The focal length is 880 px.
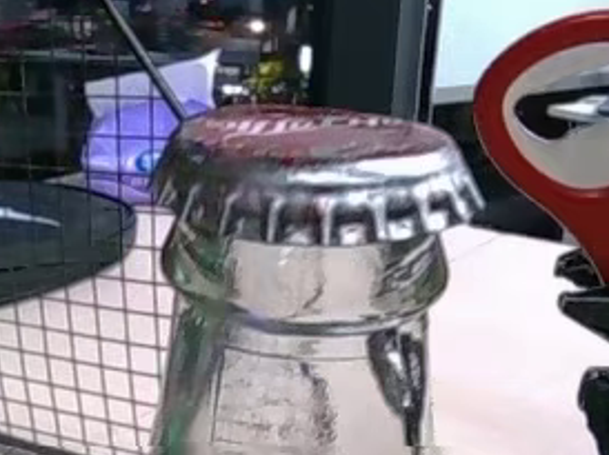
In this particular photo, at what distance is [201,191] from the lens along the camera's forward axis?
0.086m

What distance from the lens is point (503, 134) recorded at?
0.752 ft

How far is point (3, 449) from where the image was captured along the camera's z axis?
34.9cm

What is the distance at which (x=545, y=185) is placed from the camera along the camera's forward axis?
0.235 metres

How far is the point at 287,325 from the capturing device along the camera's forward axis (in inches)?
3.42

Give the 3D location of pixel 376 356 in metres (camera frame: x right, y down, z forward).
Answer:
(0.007, 0.013, 0.090)

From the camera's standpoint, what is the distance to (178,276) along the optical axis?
9.1 centimetres

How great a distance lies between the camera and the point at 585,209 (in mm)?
238

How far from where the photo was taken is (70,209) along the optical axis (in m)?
0.619

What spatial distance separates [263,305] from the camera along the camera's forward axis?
8.6cm

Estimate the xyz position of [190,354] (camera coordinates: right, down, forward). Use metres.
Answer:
(-0.012, 0.014, 0.092)
